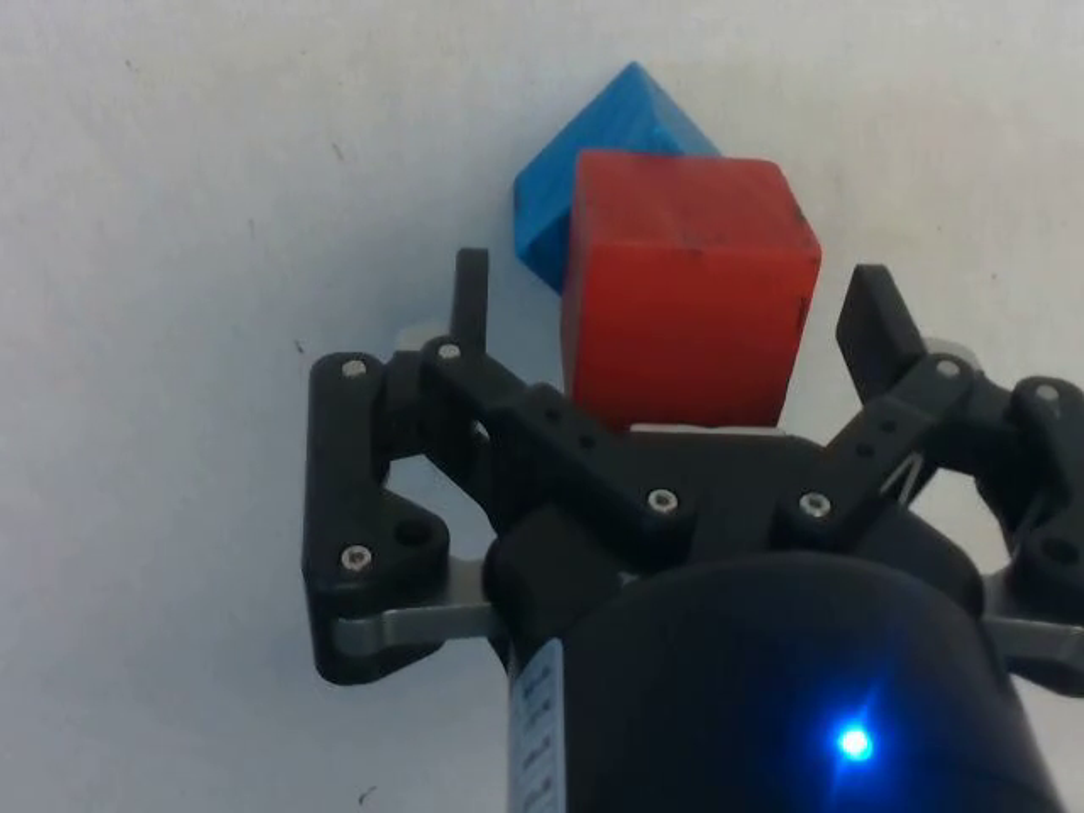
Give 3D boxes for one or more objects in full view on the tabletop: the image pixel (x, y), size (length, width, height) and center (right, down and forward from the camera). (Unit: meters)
blue triangular block: [632, 112]; [0.053, 0.024, 0.055]; [0.016, -0.065, 0.274] m

